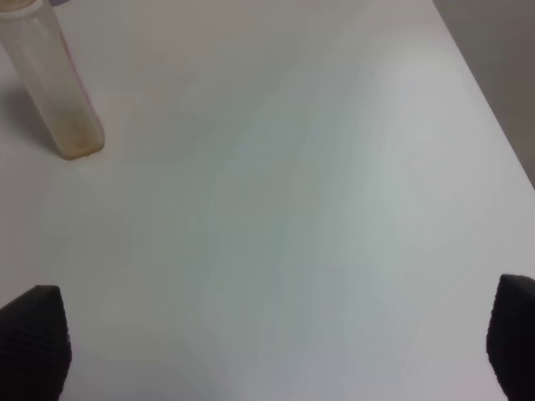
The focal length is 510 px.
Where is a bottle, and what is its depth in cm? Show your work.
Location: (32, 39)
Edges: (25, 85), (73, 65)
Size in pixels = √((73 − 25)² + (85 − 65)²) = 52 px
Real size ≈ 3.8 cm
Distance from the camera = focal length × real size ÷ size in pixels = 510 × 3.8 ÷ 52 = 37.3 cm
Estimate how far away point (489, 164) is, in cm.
45.3
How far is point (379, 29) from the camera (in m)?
0.579
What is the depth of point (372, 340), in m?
0.352
